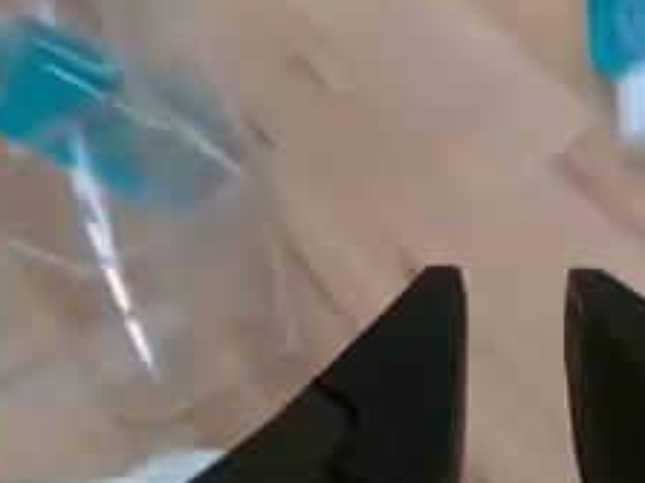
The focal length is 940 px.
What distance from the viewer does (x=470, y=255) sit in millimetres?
280

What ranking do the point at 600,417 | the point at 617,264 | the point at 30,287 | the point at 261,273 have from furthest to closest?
the point at 30,287 → the point at 261,273 → the point at 617,264 → the point at 600,417

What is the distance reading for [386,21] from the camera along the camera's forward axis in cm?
31.3

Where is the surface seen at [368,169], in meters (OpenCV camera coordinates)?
(0.015, -0.023, 0.300)

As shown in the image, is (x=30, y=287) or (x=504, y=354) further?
(x=30, y=287)

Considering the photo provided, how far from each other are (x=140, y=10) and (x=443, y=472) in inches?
11.83

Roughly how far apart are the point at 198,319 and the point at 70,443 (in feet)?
0.180

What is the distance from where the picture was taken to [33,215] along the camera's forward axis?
343mm

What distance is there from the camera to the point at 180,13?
0.345 meters

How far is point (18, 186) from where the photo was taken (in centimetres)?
35.0

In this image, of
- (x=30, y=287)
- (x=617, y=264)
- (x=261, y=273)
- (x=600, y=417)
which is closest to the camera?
(x=600, y=417)

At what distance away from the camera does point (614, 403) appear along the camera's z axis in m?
0.082

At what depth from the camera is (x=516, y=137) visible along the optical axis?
0.285 metres

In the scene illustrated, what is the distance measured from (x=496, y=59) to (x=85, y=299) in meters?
0.157

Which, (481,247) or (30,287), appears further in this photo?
(30,287)

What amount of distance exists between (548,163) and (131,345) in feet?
0.475

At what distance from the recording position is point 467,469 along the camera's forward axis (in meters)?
0.264

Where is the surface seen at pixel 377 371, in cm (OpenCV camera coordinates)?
(0.5, 1.1, 7.9)

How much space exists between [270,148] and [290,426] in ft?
0.816

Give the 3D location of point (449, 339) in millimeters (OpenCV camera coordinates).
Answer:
(12, 9, 87)

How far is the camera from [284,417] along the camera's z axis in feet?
0.238

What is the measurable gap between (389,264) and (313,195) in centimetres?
3.6
